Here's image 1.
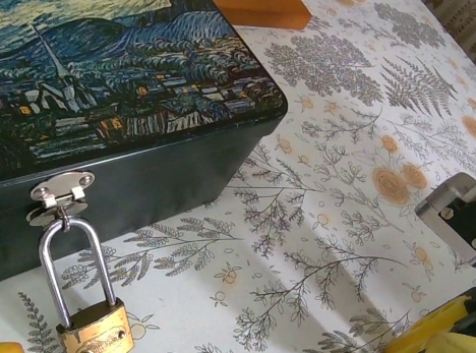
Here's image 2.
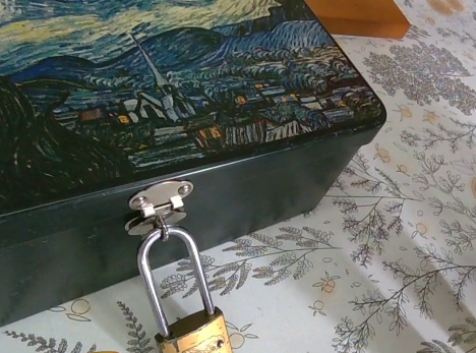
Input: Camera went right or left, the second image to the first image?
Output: Right.
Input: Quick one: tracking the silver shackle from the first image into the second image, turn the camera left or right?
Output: Right.
